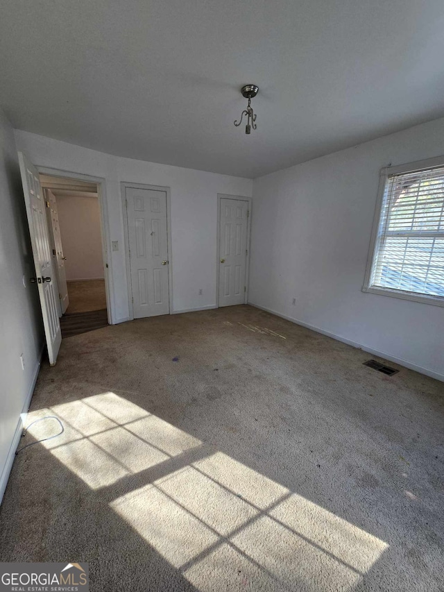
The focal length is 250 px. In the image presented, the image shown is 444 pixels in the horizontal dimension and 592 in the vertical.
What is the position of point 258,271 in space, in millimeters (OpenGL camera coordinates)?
(724, 496, -4879)

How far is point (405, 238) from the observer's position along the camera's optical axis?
268 centimetres

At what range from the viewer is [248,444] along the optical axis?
1695 millimetres

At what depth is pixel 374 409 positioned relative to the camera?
6.77 ft

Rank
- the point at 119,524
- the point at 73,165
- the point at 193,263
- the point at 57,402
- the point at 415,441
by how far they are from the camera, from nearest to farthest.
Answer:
the point at 119,524 → the point at 415,441 → the point at 57,402 → the point at 73,165 → the point at 193,263

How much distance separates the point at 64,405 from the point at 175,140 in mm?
2966

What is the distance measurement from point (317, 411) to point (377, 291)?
1.70m

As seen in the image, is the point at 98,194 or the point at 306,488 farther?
the point at 98,194

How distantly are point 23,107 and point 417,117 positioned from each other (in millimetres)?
3619

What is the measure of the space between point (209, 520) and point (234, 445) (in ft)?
1.58

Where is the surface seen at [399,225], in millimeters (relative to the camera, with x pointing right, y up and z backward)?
(1958, 774, -2711)

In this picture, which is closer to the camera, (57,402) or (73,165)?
(57,402)

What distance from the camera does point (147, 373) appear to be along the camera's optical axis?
2523mm

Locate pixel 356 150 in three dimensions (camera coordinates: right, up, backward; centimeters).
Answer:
(164, 176, -298)

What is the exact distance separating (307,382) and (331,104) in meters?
2.52

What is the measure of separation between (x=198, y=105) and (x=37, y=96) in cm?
133

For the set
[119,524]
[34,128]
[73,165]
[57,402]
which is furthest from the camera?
[73,165]

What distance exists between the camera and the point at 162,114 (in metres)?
2.29

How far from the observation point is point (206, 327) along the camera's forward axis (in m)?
3.85

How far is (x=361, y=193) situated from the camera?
300 cm

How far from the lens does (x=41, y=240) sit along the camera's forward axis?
2.66m

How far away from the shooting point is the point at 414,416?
200cm
